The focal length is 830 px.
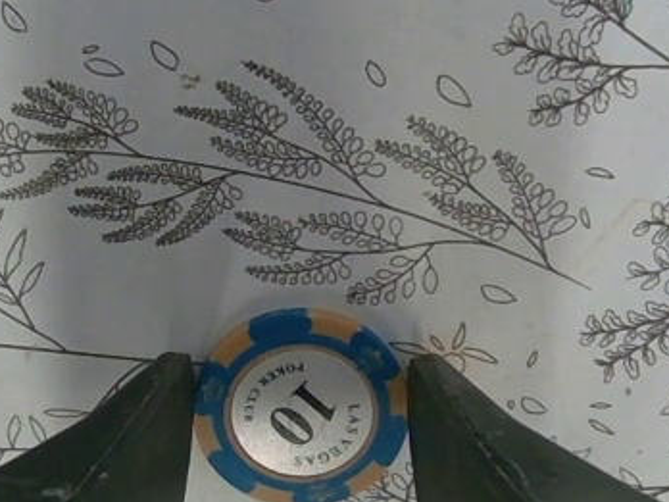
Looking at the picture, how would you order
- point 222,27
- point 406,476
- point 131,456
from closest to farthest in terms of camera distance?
point 131,456 < point 222,27 < point 406,476

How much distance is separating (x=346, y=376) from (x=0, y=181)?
0.069 meters

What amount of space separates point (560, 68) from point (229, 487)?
97 mm

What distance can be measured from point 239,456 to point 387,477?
0.029 metres

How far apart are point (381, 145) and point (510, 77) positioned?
2.4 cm

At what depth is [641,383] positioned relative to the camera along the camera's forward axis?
0.156 meters

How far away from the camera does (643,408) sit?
0.157 meters

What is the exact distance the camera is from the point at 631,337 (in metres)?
0.153

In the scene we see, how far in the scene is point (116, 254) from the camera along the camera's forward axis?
0.473 feet

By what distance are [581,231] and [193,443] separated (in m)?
0.081

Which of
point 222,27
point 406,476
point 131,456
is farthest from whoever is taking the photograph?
point 406,476

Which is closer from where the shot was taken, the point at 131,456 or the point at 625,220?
the point at 131,456

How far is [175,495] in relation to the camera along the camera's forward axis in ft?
0.405

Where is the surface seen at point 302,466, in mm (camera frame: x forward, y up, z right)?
(155, -40, -6)

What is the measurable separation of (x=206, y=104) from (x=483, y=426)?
69 millimetres

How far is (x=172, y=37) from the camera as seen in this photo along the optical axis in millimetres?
134

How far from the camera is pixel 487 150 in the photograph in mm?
142

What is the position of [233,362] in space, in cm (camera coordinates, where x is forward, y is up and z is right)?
(14.8, -2.0, -1.8)

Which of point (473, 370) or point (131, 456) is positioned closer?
point (131, 456)

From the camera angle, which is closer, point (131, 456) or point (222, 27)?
point (131, 456)

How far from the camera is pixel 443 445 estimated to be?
11.0 cm

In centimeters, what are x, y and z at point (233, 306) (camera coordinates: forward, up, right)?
(14.8, -1.0, -1.8)

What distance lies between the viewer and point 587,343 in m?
0.153
